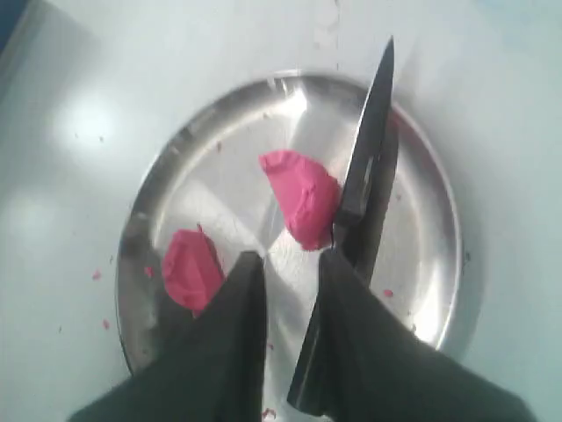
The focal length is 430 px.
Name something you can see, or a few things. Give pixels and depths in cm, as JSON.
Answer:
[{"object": "knife", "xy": [369, 176], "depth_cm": 28.7}, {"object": "dough lumps", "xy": [303, 198], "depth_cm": 28.4}]

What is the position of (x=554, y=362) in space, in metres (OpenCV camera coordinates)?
(0.142, 0.089, 0.226)

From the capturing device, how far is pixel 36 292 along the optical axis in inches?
16.43

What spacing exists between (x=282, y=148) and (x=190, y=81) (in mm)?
137

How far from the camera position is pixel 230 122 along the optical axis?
359mm

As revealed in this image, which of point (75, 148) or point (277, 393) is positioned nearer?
point (277, 393)

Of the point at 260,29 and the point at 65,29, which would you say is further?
the point at 65,29

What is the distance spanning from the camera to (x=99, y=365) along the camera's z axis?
0.354 metres

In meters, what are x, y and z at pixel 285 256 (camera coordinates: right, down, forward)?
(0.004, 0.046, 0.305)

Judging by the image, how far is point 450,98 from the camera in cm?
28.9

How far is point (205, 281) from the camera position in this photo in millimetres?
312

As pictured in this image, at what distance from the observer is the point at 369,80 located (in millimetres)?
320

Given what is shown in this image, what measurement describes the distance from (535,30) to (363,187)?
0.474 ft

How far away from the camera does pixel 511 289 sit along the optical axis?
244 millimetres

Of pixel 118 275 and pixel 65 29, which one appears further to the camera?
pixel 65 29

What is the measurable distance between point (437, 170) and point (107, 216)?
0.295m

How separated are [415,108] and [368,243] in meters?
0.099

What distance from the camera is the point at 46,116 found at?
1.659ft
